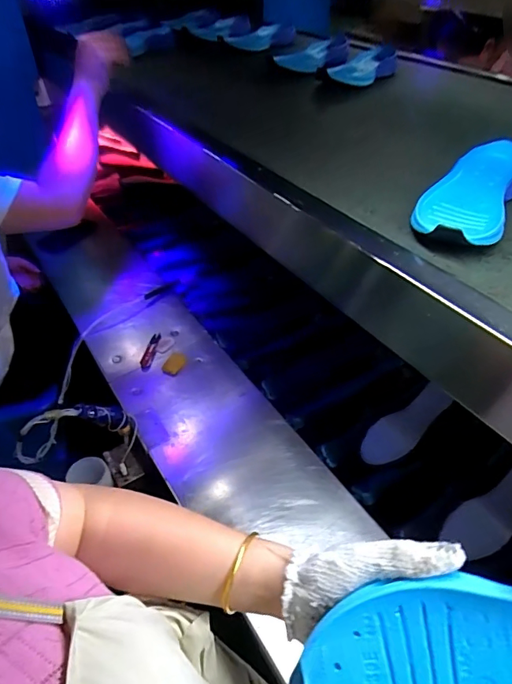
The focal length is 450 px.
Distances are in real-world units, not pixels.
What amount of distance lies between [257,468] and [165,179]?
1.206 metres

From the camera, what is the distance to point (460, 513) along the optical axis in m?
0.737

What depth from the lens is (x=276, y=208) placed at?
0.656 m

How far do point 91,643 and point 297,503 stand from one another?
1.725ft

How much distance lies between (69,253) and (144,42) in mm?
724

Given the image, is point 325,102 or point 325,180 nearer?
point 325,102

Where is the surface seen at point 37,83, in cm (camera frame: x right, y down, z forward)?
(-69.3, -82.2, 142.0)

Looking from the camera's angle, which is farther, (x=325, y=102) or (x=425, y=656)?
(x=325, y=102)

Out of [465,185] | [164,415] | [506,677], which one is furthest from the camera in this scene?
[164,415]

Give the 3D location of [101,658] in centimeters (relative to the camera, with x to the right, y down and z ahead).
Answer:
(-7.6, 15.5, 21.9)

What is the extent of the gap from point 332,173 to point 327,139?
0.117 m

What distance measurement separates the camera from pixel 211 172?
2.700 feet

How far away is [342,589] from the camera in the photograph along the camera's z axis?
0.984 feet

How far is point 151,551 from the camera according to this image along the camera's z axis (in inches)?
13.62

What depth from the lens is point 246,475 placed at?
0.762m

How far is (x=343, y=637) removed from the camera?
11.40 inches

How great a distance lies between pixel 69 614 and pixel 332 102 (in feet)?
3.785

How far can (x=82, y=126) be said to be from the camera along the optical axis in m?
0.789

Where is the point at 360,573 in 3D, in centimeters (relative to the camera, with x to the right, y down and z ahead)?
(7.0, 15.5, 29.9)

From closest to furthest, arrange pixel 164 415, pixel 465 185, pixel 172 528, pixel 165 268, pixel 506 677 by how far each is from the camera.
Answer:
pixel 506 677 → pixel 172 528 → pixel 465 185 → pixel 164 415 → pixel 165 268

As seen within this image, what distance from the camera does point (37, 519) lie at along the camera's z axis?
11.67 inches

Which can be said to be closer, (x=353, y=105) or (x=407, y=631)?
(x=407, y=631)

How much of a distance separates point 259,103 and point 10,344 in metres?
0.904
